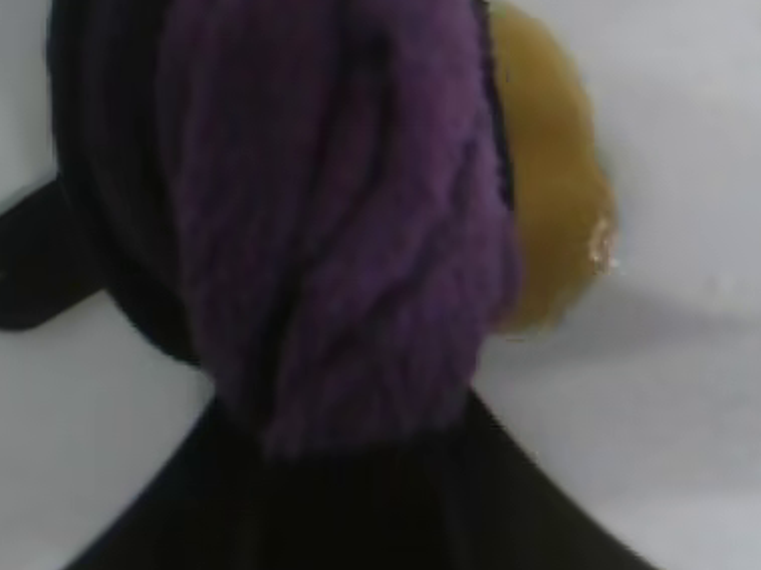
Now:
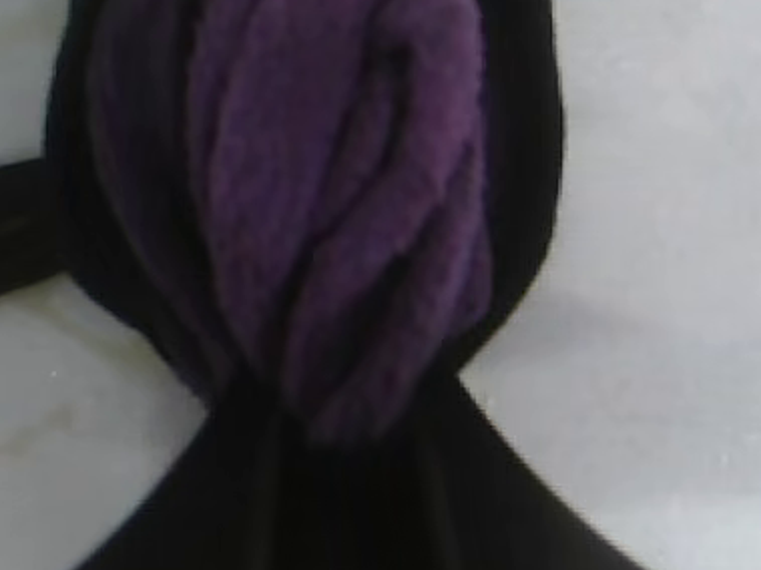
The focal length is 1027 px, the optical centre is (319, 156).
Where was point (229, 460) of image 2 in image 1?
on the gripper
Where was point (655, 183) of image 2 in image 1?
out of view
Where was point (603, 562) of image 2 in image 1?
on the gripper
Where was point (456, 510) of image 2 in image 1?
on the gripper
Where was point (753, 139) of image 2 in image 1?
out of view
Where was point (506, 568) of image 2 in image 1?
on the gripper
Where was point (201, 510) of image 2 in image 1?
on the gripper
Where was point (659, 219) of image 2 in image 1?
out of view
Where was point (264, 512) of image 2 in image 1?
on the gripper
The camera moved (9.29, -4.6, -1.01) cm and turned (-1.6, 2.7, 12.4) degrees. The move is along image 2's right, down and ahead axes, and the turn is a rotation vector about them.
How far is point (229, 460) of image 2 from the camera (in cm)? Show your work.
In image 1: it moves with the camera, so can't triangulate
Estimated depth ≈ 9.1 cm
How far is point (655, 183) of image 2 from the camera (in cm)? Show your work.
In image 1: out of view, so can't triangulate
Estimated depth ≈ 14.7 cm
